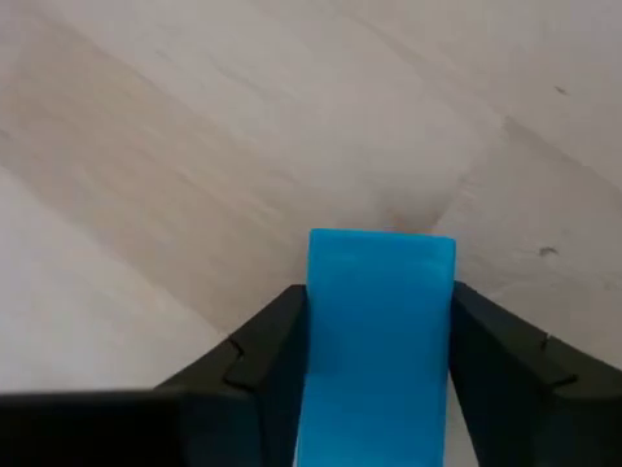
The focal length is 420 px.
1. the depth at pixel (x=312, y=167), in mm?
Approximately 119 mm.
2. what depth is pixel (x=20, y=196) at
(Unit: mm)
About 133 mm.
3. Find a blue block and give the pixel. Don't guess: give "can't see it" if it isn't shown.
(x=380, y=323)
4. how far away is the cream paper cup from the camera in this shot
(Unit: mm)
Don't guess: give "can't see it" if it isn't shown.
can't see it
